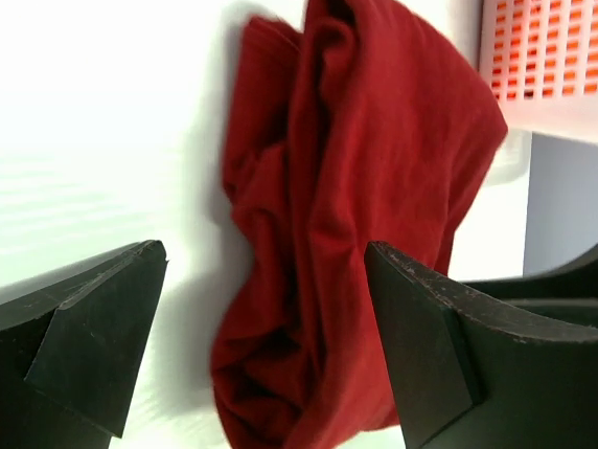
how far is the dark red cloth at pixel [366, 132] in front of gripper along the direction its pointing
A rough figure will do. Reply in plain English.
Around 30 mm forward.

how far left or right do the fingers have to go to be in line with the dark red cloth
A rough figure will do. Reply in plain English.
Approximately 39 mm to the right.

